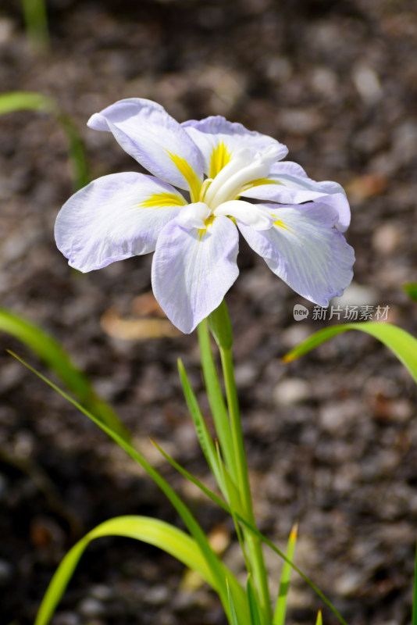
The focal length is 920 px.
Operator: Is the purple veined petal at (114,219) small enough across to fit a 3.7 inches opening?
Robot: yep
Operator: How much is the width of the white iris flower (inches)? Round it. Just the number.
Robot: 5
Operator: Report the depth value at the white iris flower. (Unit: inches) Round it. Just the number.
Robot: 17
